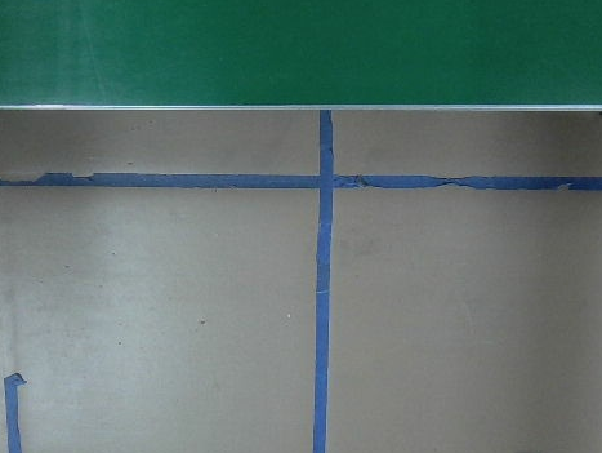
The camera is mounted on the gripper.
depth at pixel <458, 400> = 48 cm
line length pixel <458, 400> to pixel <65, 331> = 32 cm
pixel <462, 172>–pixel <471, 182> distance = 1 cm
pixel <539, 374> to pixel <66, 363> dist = 38 cm
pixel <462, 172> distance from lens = 46 cm
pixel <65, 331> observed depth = 46 cm
